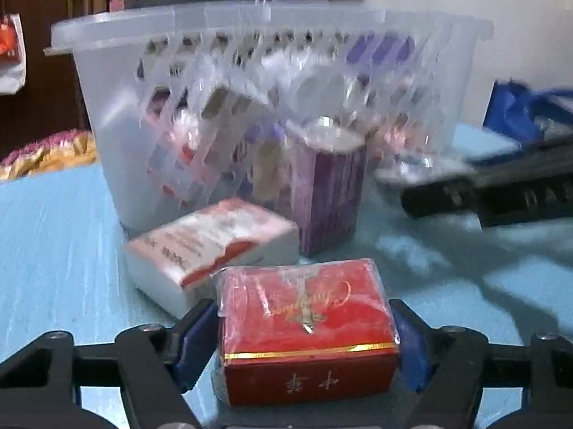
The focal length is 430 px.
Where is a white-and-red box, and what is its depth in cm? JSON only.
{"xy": [208, 246], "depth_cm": 18.7}
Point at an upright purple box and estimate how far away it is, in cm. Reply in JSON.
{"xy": [329, 188], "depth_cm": 21.0}
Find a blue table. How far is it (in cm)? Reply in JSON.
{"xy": [3, 241], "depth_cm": 23.2}
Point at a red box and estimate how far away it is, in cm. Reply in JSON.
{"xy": [305, 331], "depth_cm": 12.9}
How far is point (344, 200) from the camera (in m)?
0.221
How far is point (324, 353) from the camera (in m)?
0.122
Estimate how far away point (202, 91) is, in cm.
20.6
